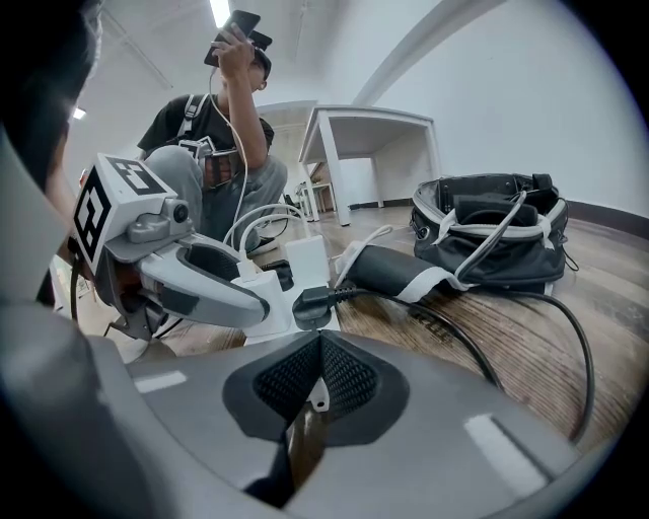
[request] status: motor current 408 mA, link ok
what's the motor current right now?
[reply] 408 mA
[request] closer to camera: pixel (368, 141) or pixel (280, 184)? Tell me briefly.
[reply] Pixel (280, 184), I think.
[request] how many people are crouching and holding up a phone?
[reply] there's one person doing that.
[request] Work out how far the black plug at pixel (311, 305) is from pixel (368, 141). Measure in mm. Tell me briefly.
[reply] It comes to 1691 millimeters.
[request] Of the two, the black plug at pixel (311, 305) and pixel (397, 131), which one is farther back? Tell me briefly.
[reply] Pixel (397, 131).
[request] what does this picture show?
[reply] it's a wide, low view from a gripper in a white-walled room, looking at plugged-in chargers, a bag on the floor and someone crouching with a phone.
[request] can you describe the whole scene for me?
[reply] a gripper is in the foreground, with a white power strip full of plugs and chargers on a wood-look floor just past its jaws. a person in a dark t-shirt and cap is crouching at the left, holding a phone up near their face, and there's another gripper-like device with black and white markers beside them. a black and grey bag sits on the floor to the right, with a white table behind it.
